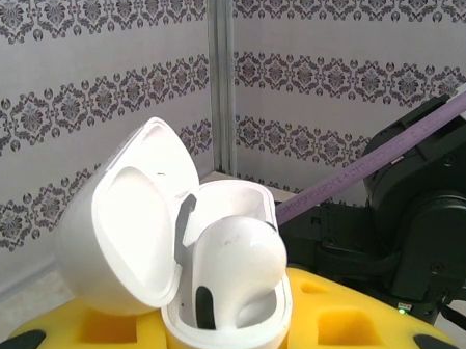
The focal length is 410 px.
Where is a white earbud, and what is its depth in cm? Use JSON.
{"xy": [240, 259], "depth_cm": 6.3}
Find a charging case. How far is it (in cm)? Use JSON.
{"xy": [115, 231], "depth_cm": 6.1}
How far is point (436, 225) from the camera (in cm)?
18.0
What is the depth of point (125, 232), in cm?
6.4
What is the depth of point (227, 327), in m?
0.06
